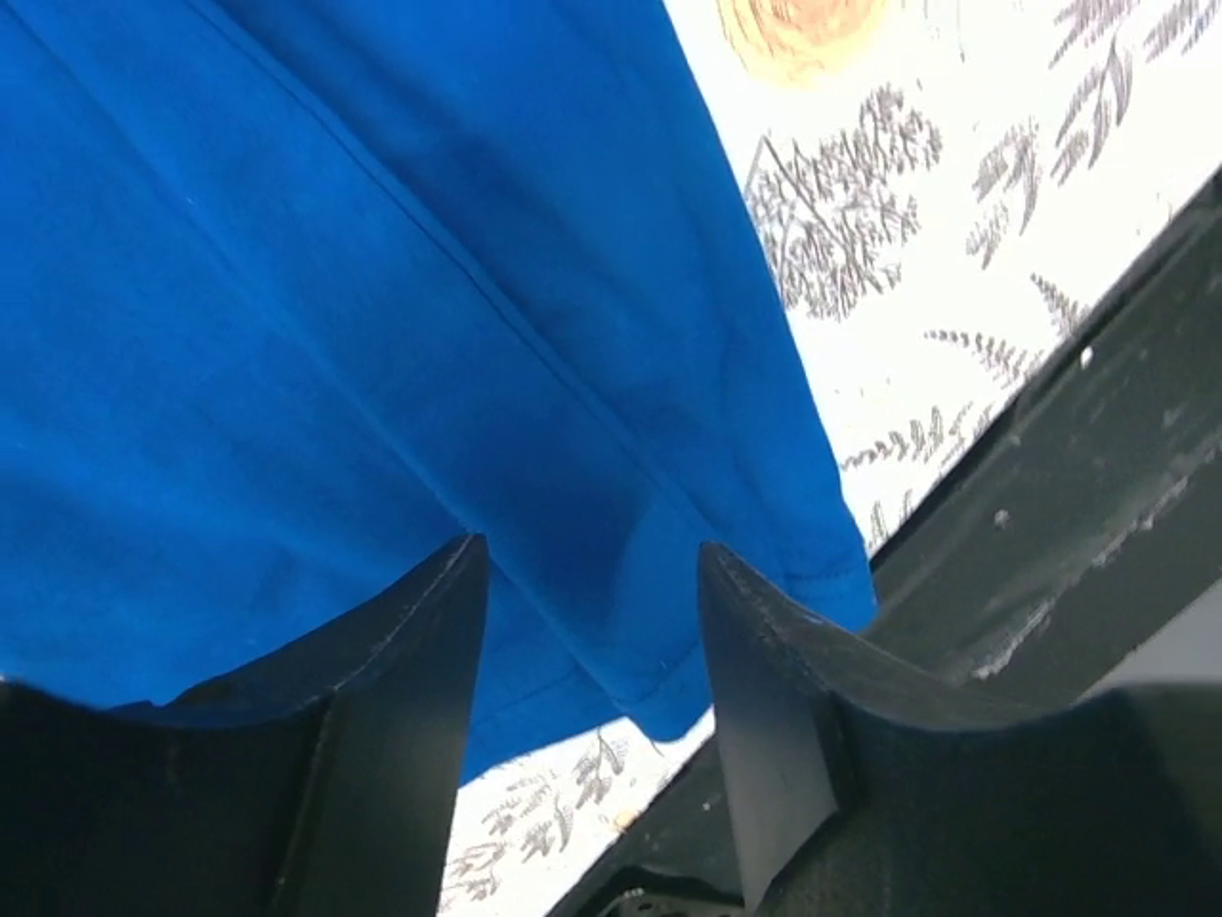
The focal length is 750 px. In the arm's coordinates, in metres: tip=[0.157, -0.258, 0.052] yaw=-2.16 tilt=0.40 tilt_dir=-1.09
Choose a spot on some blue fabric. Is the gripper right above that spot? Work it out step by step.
Blue fabric: pixel (375, 277)
Where the gripper would land: (570, 496)
Error right in the image ≈ -0.036 m
Error up in the image ≈ 0.052 m
Image right, in the arm's axes = (cos(yaw), sin(yaw)) = (cos(-2.16), sin(-2.16)) = (-0.556, -0.831)
Image up, in the arm's axes = (-sin(yaw), cos(yaw)) = (0.831, -0.556)
Move = error right * image right + error up * image up = -0.036 * (-0.556, -0.831) + 0.052 * (0.831, -0.556) = (0.063, 0.001) m
Target = tip + move = (0.157, -0.258) + (0.063, 0.001) = (0.220, -0.257) m
Distance to move = sqrt(0.063^2 + 0.001^2) = 0.063 m
Lined up (within 0.02 m)? 0.063 >= 0.02, so no
